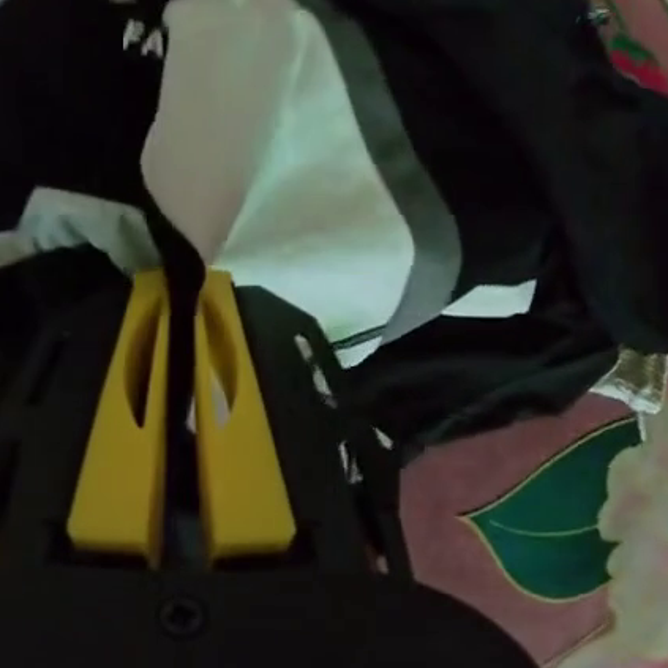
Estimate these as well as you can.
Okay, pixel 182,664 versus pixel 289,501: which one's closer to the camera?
pixel 182,664
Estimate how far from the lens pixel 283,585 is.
5.4 centimetres
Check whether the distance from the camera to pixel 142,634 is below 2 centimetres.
no
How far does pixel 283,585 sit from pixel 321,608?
0.6 centimetres
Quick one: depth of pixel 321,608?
5.3 centimetres
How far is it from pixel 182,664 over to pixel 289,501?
3.2 centimetres
